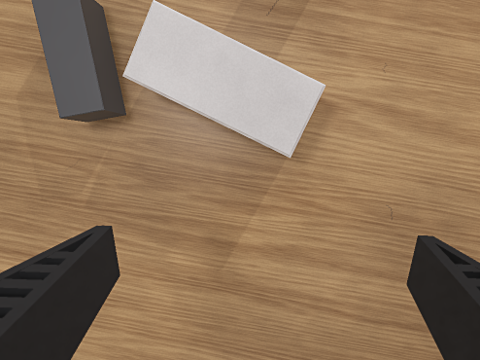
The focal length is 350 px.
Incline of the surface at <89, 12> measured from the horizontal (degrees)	90
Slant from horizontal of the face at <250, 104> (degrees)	0
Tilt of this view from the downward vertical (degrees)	8
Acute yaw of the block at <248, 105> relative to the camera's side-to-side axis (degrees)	25
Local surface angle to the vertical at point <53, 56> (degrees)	90
